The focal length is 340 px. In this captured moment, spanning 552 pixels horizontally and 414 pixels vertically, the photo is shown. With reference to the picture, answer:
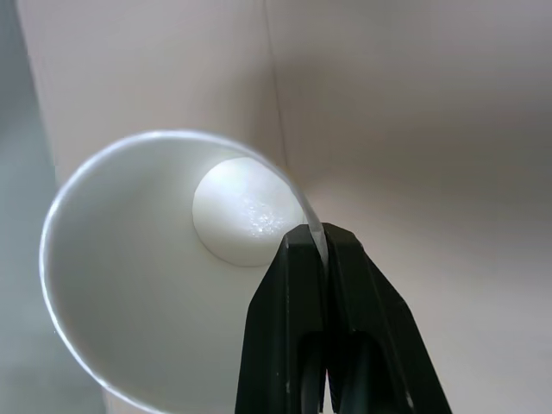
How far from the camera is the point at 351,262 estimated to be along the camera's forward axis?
2.76 inches

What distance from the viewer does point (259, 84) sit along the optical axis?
9.22 inches

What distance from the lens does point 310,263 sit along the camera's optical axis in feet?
0.233

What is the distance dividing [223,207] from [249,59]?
0.132 meters

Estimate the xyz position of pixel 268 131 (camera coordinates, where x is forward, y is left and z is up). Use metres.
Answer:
(0.239, 0.005, 0.054)

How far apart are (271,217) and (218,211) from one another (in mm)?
25

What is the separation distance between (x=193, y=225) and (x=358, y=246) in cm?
10.3

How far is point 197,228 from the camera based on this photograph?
0.523 feet

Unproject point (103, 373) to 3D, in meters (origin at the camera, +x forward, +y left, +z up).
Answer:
(0.075, 0.039, -0.037)

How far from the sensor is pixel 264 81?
9.10 inches

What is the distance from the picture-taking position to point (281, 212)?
0.475 feet

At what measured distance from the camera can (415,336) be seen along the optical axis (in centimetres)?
6.1

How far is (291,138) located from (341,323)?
179 millimetres

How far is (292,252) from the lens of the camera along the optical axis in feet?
0.241

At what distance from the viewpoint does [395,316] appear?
0.205ft

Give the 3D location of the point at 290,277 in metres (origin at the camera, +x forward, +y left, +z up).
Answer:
(0.067, -0.003, -0.014)

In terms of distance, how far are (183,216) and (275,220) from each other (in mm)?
42
